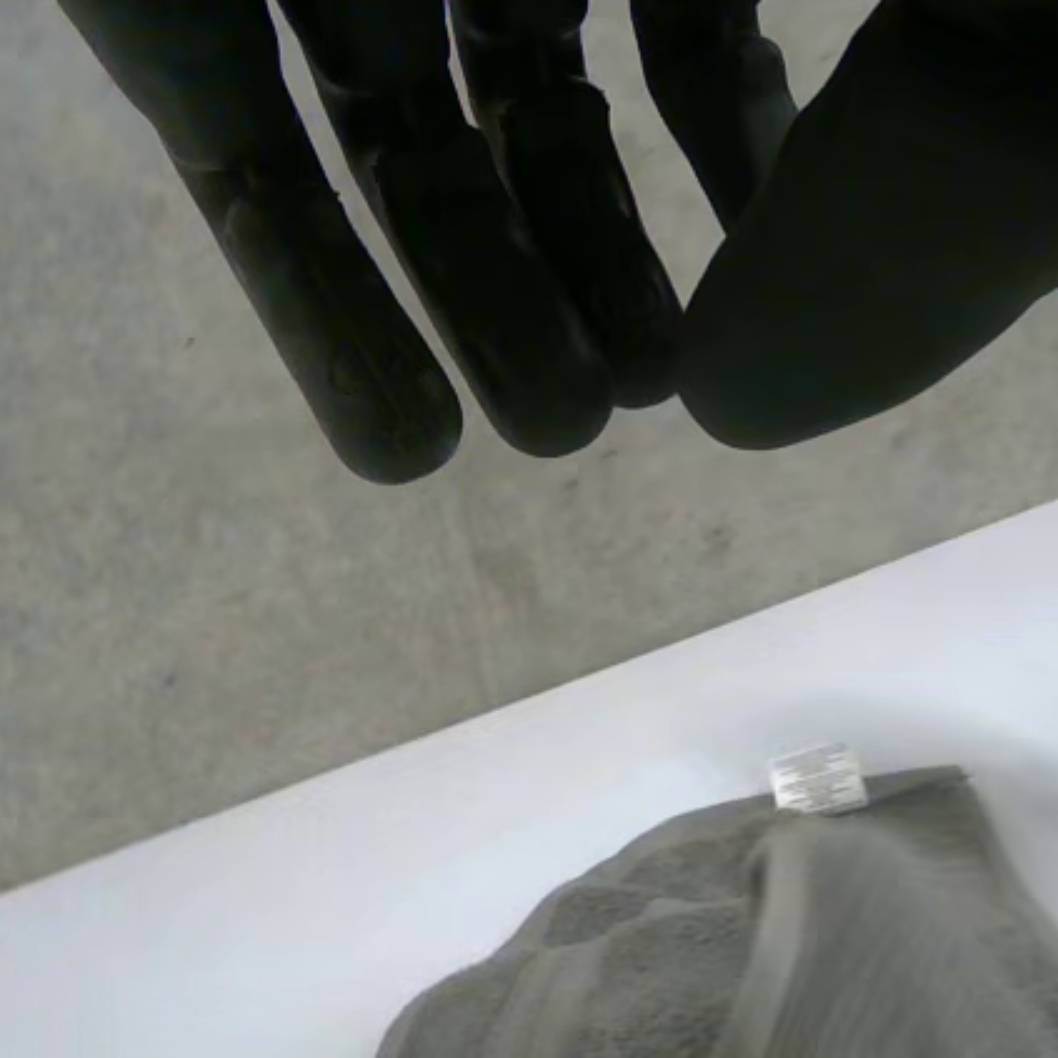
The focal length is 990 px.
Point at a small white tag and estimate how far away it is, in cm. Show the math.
Position in the image: (816, 781)
Opposite edges: (774, 794), (859, 772)
Size in pixels = sqrt((859 - 774)**2 + (794 - 772)**2) = 88 px
True size ~ 4.4 cm
Distance from the camera = focal length * true size / size in pixels = 990 * 4.4 / 88 = 49.5 cm
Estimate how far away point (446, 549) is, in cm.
72.7
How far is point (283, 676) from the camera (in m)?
0.69
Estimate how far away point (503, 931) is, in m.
0.48
